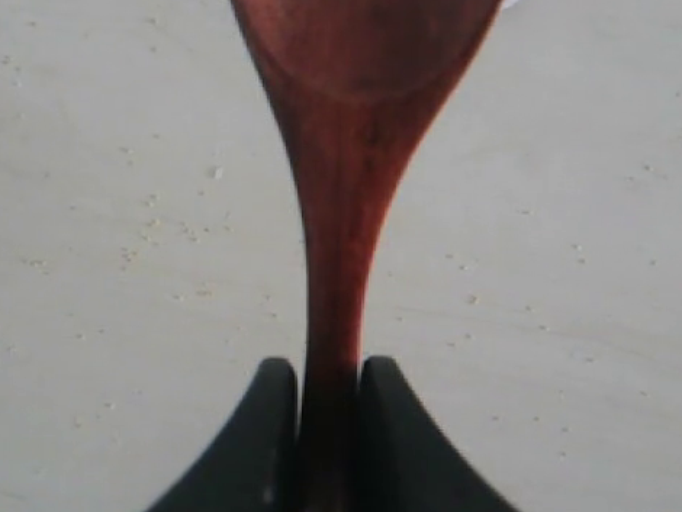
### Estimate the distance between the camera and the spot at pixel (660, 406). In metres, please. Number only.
0.312

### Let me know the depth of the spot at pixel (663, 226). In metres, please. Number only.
0.293

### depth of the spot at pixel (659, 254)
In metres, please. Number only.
0.296

